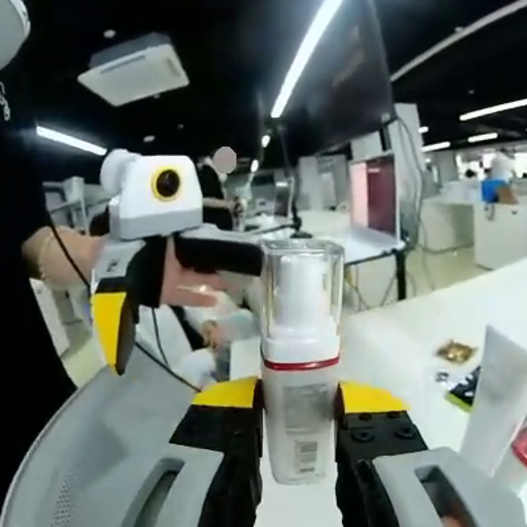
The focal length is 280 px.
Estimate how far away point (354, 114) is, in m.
0.653
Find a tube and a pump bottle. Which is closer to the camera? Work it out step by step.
Tube: pixel (499, 406), depth ≈ 14.0 cm
Pump bottle: pixel (300, 374), depth ≈ 9.2 cm
Compare the depths: 9.2 < 14.0
Closer: pump bottle
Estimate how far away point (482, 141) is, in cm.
472.6
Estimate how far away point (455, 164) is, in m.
4.977
